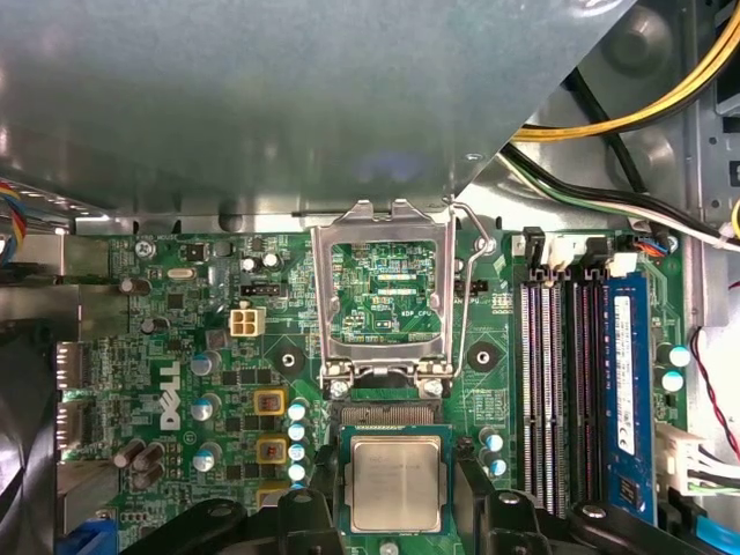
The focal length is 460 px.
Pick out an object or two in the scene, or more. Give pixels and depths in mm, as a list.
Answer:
- cpu [397, 483]: 150 mm
- green motherboard [207, 347]: 177 mm

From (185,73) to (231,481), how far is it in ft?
0.51

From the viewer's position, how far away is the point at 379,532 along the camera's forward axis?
151 millimetres

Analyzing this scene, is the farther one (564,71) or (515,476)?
(515,476)

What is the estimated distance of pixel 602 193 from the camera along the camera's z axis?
17.7cm

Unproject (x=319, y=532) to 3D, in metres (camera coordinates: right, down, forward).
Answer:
(-0.010, 0.050, 0.091)

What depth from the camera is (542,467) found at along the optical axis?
0.17 metres

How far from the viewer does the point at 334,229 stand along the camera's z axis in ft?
0.50

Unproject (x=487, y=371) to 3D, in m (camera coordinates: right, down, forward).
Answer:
(0.046, 0.034, 0.177)

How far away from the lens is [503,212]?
0.621ft

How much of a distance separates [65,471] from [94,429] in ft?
0.06

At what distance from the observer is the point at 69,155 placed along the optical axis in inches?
4.19

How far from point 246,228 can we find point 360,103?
114mm

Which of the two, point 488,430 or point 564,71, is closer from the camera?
point 564,71

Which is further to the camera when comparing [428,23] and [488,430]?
[488,430]

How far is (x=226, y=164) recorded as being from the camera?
116mm

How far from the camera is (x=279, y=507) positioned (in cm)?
10.5

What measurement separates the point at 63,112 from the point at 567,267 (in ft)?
0.51
